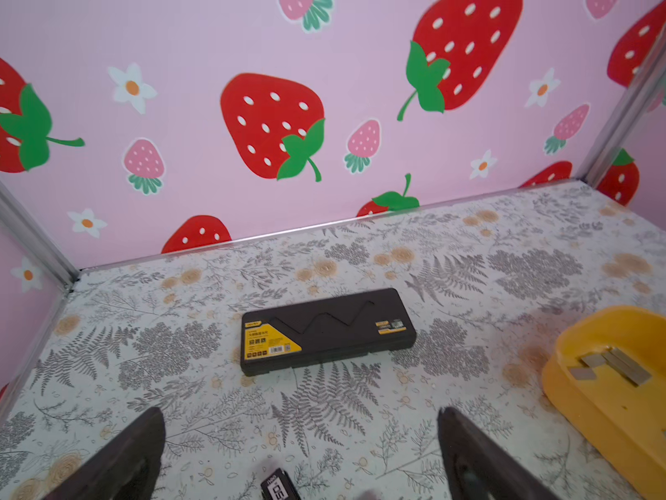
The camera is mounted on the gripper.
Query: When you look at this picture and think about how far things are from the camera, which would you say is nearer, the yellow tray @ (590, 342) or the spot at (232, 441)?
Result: The spot at (232, 441).
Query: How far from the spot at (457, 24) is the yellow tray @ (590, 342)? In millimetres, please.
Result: That's roughly 477 millimetres.
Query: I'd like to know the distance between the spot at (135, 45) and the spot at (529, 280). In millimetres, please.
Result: Looks like 695 millimetres.
